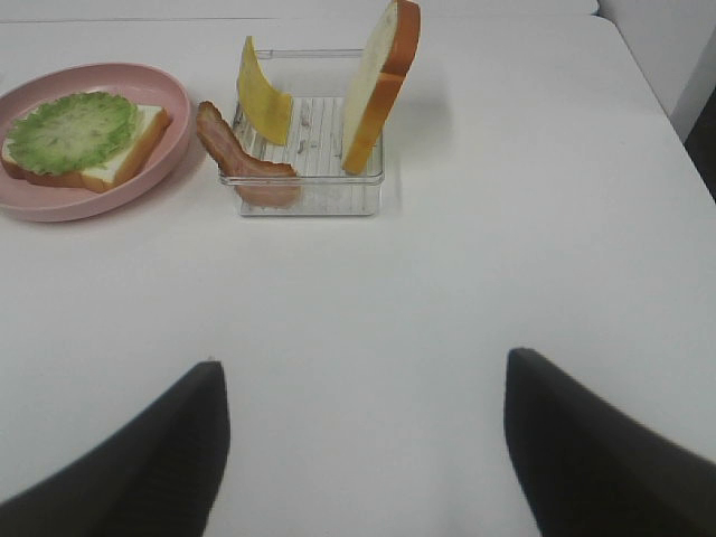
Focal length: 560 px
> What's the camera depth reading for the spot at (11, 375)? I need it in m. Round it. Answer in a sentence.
Measured from the camera, the spot at (11, 375) is 0.39 m away.
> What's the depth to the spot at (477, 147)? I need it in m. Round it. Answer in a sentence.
By my estimate, the spot at (477, 147) is 0.52 m from the camera.
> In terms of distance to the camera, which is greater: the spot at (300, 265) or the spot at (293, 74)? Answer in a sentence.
When the spot at (300, 265) and the spot at (293, 74) are compared by camera distance, the farther is the spot at (293, 74).
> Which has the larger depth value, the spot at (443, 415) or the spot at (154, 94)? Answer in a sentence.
Of the pair the spot at (443, 415) and the spot at (154, 94), the one farther out is the spot at (154, 94).
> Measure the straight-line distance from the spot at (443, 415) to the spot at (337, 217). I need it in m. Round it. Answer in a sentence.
Taking depth into account, the spot at (443, 415) and the spot at (337, 217) are 0.19 m apart.
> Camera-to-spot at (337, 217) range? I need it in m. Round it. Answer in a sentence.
The z-distance from the camera to the spot at (337, 217) is 0.47 m.
